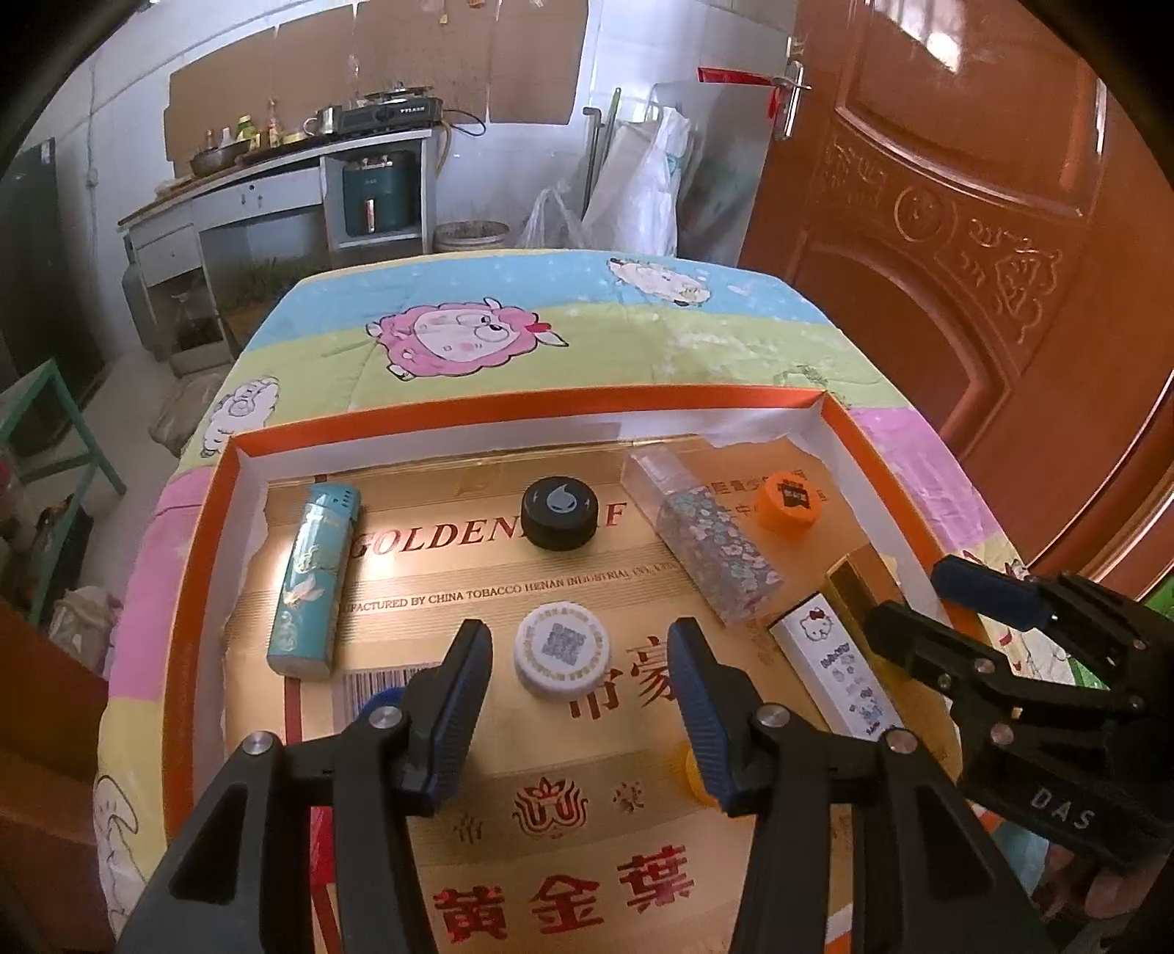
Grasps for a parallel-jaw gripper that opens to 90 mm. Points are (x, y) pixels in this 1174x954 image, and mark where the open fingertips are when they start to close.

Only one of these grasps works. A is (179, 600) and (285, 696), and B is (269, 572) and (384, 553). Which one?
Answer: B

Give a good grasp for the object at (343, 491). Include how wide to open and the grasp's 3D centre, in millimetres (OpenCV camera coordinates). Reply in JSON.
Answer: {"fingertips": [[272, 577], [375, 573]], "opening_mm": 44, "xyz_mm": [-96, 23, 144]}

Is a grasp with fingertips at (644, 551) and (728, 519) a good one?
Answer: Yes

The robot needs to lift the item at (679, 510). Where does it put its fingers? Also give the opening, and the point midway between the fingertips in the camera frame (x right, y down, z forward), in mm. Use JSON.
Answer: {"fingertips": [[583, 494], [693, 459]], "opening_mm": 58, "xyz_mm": [26, -16, 192]}

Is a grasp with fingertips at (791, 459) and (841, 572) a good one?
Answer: No

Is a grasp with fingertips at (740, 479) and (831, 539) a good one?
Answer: Yes

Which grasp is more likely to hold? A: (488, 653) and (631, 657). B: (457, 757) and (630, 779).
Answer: A

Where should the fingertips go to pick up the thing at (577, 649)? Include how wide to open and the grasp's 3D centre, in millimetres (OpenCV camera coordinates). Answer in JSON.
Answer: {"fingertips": [[482, 645], [638, 669]], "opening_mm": 50, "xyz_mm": [-7, 46, 137]}

